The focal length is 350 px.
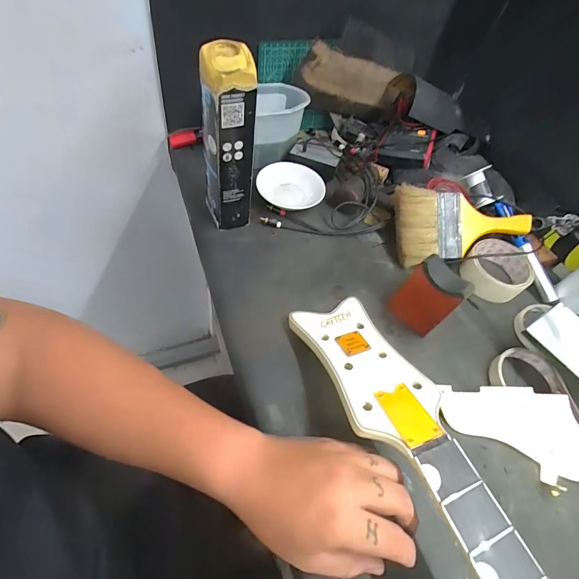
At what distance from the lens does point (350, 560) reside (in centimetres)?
27.2

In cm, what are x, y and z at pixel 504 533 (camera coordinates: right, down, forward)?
(15.7, 17.8, 25.5)

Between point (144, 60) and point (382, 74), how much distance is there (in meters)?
0.375

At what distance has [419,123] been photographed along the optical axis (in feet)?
1.965

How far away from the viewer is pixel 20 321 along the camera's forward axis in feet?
1.009

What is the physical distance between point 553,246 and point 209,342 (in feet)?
3.099

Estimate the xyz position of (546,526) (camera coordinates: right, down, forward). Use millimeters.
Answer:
(257, 237, 349)

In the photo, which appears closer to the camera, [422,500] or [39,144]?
[422,500]

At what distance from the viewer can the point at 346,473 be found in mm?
274

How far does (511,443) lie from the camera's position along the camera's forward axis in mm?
378

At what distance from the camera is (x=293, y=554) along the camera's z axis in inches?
10.46

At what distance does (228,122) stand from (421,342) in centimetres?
34.3

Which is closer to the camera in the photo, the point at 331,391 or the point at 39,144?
the point at 331,391

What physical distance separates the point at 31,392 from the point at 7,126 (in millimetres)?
597

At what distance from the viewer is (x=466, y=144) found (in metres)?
0.618

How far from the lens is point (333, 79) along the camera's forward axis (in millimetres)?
556

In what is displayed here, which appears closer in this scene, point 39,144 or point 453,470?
point 453,470

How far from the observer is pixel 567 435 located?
1.231 ft

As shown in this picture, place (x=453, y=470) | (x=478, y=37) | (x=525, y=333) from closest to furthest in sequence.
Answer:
(x=453, y=470)
(x=525, y=333)
(x=478, y=37)

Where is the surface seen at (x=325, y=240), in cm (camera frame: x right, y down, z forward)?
(5.2, -7.2, 50.9)

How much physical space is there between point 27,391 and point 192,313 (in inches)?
28.80

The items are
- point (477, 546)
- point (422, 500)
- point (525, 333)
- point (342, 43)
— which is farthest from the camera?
point (342, 43)

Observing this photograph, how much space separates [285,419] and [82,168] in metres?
0.611
